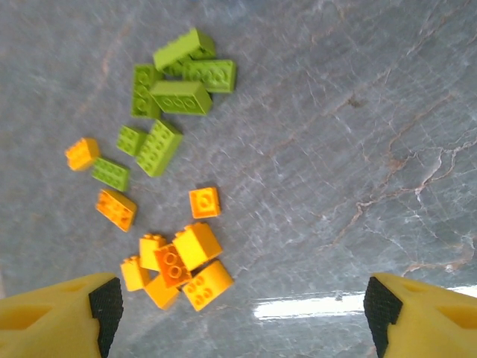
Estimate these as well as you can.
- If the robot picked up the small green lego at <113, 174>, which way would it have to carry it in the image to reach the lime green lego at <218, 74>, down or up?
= up
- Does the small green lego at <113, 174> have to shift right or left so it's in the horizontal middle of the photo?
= right
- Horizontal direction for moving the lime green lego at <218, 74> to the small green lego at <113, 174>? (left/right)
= left
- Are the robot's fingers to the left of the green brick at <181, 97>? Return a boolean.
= false
